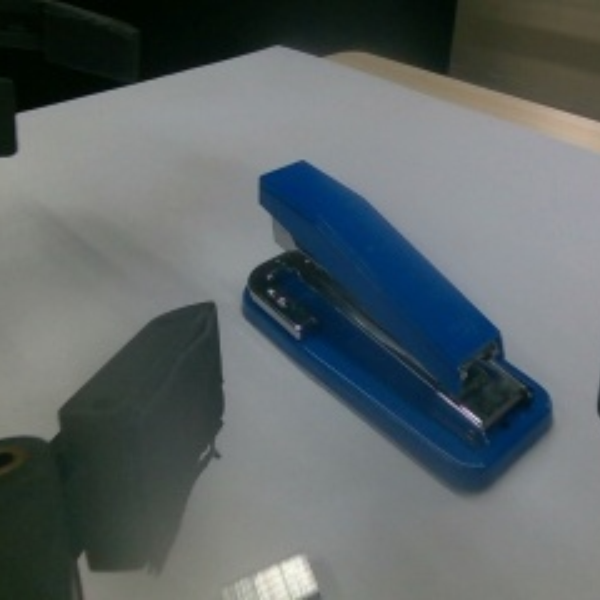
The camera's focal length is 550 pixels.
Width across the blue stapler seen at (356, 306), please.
5.8 centimeters
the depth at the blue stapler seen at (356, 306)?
20.3 centimeters
